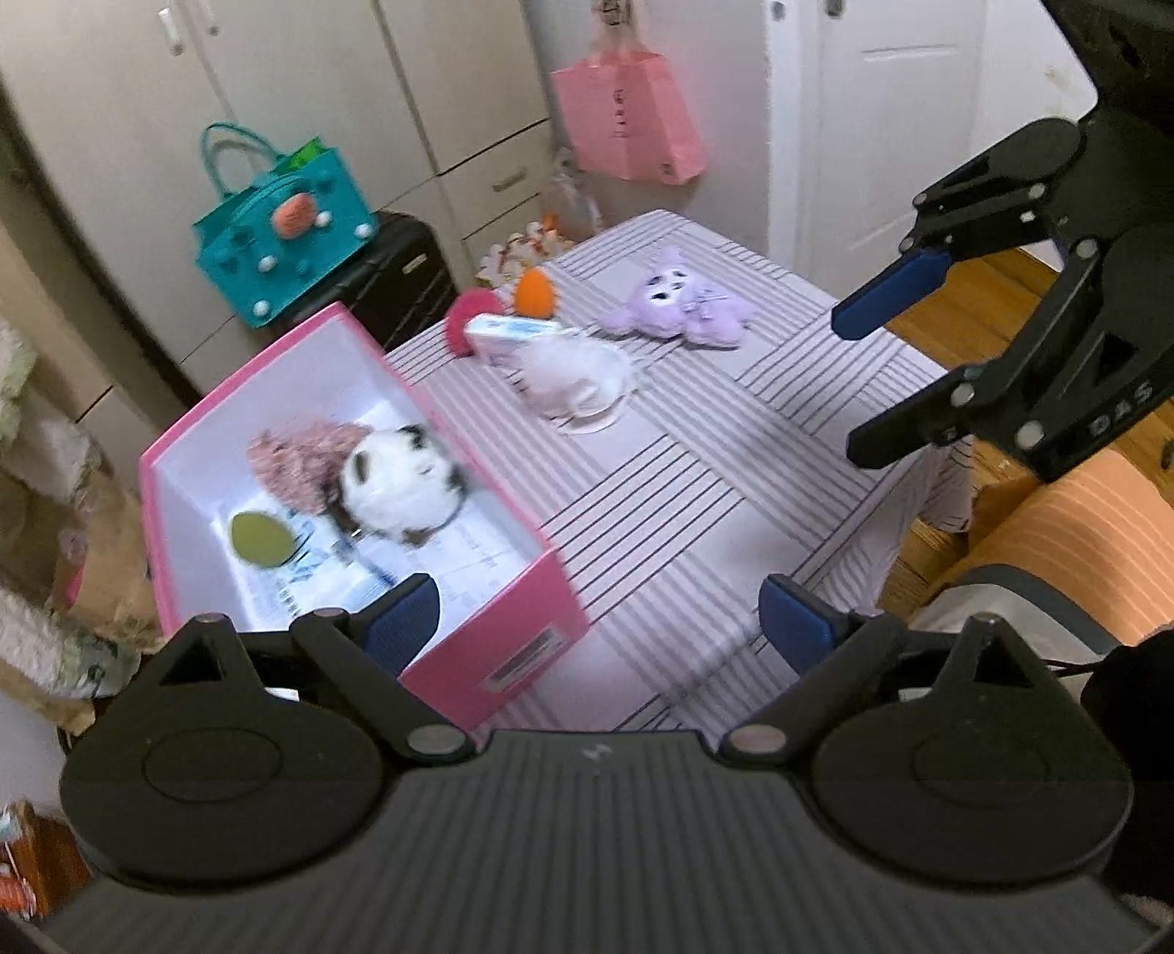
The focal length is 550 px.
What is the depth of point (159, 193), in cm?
64.5
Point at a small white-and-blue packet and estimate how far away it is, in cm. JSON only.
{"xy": [511, 338], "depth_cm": 40.8}
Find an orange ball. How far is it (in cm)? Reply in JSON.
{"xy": [534, 292], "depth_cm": 44.5}
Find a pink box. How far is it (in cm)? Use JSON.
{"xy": [514, 610], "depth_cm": 22.4}
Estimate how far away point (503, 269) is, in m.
1.277
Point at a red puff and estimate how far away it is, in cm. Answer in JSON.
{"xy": [464, 318], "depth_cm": 44.0}
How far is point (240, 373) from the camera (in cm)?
33.8
